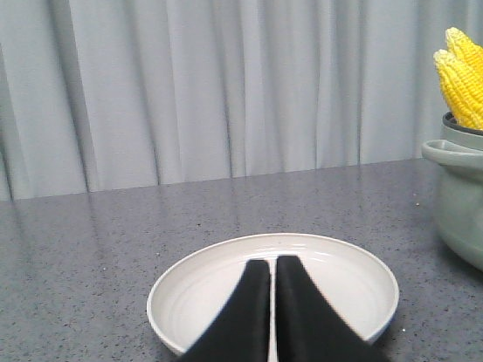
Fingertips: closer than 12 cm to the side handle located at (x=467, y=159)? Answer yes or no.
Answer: No.
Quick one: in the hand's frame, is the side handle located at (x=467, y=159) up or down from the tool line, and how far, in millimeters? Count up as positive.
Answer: -38
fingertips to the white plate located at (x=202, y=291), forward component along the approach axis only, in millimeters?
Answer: 215
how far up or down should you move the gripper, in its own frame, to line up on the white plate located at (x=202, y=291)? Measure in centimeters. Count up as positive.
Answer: -16.1
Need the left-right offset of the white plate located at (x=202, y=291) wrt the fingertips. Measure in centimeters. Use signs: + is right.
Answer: -5.5
